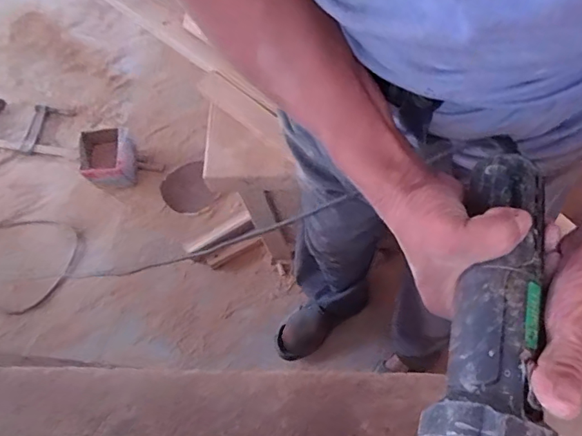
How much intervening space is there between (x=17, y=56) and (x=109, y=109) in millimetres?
428

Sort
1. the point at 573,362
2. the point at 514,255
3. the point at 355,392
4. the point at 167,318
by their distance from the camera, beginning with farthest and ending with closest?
the point at 167,318
the point at 355,392
the point at 514,255
the point at 573,362

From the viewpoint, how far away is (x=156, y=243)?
1.450m

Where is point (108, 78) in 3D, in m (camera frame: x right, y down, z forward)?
(-0.558, -0.425, 1.780)

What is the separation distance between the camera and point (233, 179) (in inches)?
37.29

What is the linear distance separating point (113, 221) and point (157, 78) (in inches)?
19.97

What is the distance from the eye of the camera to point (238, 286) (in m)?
1.368

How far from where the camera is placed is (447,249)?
0.925ft

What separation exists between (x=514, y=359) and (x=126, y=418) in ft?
1.471

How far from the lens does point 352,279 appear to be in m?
1.069

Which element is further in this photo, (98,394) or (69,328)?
(69,328)

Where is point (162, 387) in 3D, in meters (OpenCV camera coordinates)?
(-0.142, 0.196, 0.561)

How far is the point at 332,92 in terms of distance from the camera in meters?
0.338

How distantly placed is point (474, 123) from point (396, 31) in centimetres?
14.2

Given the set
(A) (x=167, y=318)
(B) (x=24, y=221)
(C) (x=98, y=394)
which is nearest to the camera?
(C) (x=98, y=394)

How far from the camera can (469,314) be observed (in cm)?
28.4

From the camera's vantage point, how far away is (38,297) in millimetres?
1430

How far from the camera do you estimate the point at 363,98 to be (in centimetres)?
34.2

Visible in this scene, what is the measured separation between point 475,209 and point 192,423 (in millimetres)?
395

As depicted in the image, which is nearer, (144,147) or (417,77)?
(417,77)

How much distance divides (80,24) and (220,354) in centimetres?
127.5

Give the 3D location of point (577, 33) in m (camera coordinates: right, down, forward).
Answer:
(0.142, -0.090, 0.234)

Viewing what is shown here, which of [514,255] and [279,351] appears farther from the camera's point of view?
[279,351]
